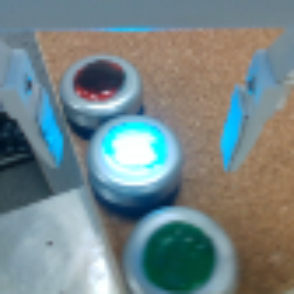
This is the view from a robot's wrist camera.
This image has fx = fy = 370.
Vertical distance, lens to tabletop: 24.9cm
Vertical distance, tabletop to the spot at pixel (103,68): 4.3cm
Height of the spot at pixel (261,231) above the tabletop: 0.0cm
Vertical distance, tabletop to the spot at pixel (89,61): 4.2cm
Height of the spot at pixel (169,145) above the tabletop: 3.9cm
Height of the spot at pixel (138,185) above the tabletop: 3.7cm
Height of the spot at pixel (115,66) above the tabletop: 4.2cm
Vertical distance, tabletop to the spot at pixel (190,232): 3.9cm
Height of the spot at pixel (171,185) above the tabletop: 2.6cm
